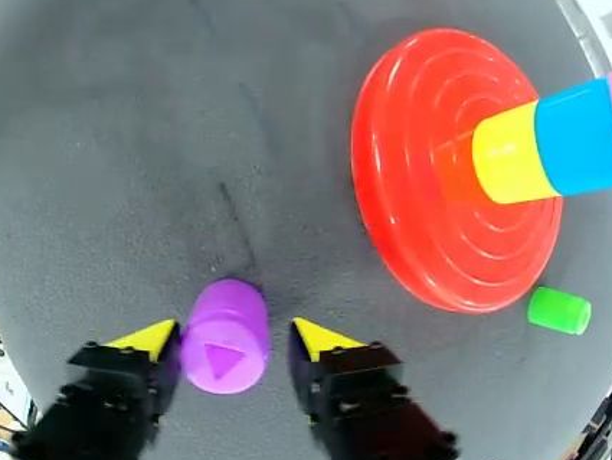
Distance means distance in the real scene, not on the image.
straight-line distance point (41,366) to point (140,421)	14.5 cm
straight-line distance point (291,173) to point (7,52)	23.2 cm
straight-line distance point (320,411) to point (156,374)	5.0 cm
